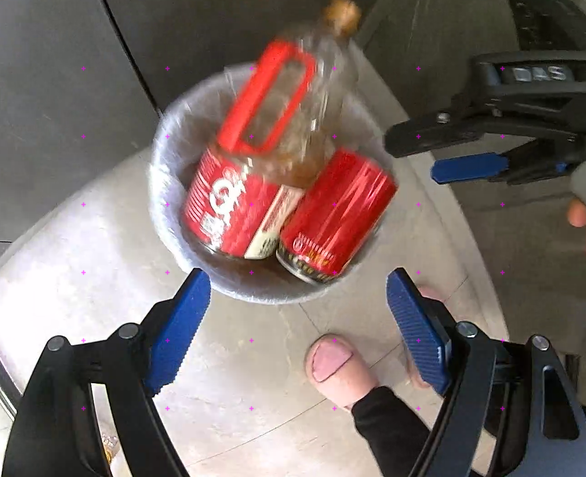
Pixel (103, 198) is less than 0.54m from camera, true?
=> yes
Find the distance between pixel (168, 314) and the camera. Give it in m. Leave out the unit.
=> 0.084
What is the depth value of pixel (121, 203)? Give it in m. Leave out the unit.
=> 0.321
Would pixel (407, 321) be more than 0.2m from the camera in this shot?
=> no
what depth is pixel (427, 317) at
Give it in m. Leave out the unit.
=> 0.079
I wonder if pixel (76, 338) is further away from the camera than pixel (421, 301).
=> yes
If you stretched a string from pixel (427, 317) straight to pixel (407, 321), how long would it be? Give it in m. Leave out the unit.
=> 0.012
